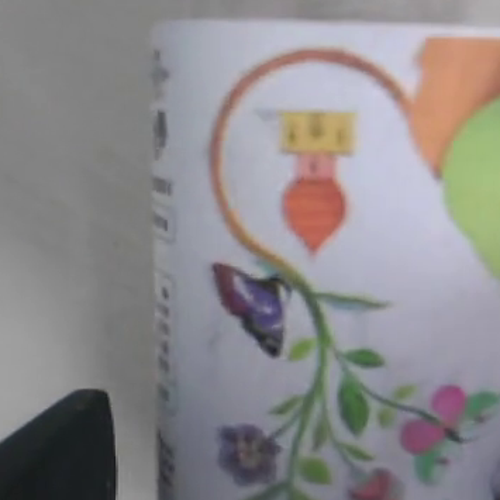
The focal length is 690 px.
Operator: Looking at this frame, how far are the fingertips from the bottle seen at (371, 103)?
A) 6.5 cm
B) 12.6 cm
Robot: A)
